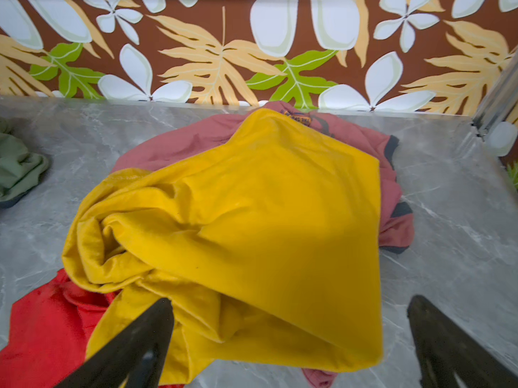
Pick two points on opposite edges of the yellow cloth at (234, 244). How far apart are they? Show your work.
Physical size ≈ 28.3 cm
Endpoints: (62, 257), (378, 234)
Size in the image = √((378 - 62)² + (257 - 234)²) = 317 px
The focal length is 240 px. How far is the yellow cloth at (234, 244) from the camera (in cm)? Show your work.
Distance = focal length × physical size / size in the image = 240 × 28.3 / 317 = 21.4 cm
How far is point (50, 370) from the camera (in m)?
0.198
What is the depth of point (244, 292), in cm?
16.9
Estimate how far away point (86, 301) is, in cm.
20.0
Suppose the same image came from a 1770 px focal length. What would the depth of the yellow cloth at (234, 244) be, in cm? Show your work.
Distance = focal length × physical size / size in the image = 1770 × 28.3 / 317 = 158.0 cm
